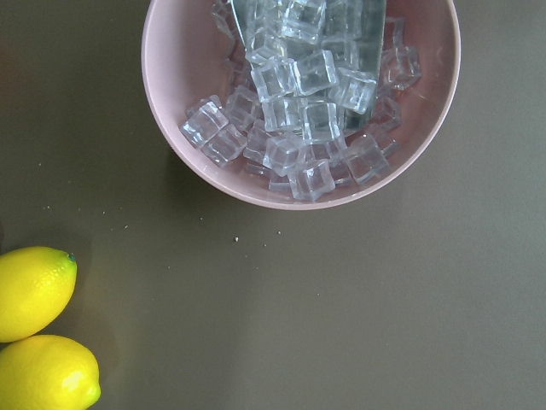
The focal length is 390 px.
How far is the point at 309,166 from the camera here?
0.265 m

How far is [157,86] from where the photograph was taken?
26.2 centimetres

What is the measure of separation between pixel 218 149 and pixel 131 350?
0.648 ft

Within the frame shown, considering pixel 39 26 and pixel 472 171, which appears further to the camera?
pixel 39 26

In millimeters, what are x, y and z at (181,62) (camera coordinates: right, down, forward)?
(-68, -104, 290)

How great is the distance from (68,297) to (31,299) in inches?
1.21

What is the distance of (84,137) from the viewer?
35.5 centimetres

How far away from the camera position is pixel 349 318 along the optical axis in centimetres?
33.6

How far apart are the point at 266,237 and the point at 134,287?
0.410 feet

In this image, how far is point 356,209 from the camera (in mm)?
338

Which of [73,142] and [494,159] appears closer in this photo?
[494,159]

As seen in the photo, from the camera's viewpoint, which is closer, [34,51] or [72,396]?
[72,396]

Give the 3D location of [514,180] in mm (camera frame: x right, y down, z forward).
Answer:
(202, -19, 331)

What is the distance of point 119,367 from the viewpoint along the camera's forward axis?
13.64 inches

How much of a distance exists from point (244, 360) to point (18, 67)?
33.5 centimetres

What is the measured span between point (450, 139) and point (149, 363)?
0.323m

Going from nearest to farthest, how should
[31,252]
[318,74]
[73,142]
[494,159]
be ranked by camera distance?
1. [318,74]
2. [31,252]
3. [494,159]
4. [73,142]

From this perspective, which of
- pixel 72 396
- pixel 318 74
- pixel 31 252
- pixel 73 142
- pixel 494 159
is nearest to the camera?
pixel 318 74

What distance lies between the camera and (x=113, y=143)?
1.159 feet

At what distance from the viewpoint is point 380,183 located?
0.801ft

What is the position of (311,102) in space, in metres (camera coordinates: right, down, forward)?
(0.024, -0.065, 0.256)

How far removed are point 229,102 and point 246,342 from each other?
20.1cm

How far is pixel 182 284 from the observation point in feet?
1.133
